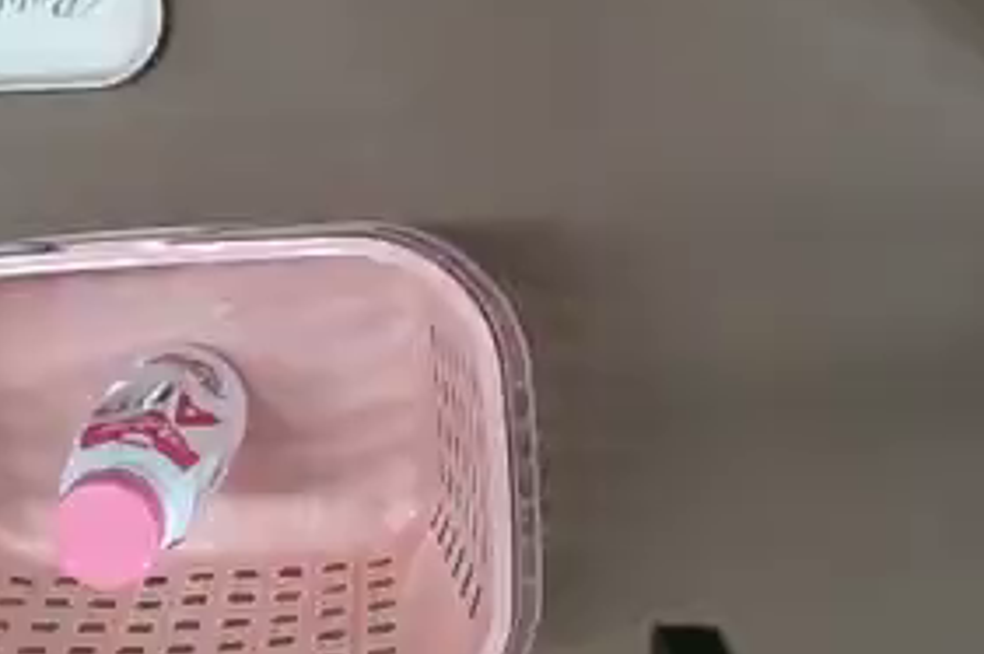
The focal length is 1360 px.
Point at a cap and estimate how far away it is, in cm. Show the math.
Location: (110, 515)
Edge pixels: (110, 477), (110, 589)
Apparent span = 589 - 477 = 112 px
Real span ≈ 3.9 cm
Depth = focal length * real span / apparent span = 1360 * 3.9 / 112 = 47.4 cm
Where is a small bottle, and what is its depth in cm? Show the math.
Location: (152, 456)
Edge pixels: (81, 434), (206, 496)
Apparent span = sqrt((206 - 81)^2 + (496 - 434)^2) = 140 px
Real span ≈ 5.4 cm
Depth = focal length * real span / apparent span = 1360 * 5.4 / 140 = 52.5 cm
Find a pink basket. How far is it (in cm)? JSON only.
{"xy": [344, 603], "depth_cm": 61.9}
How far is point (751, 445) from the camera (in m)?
0.672
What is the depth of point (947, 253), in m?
0.663
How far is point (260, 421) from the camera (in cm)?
67.2
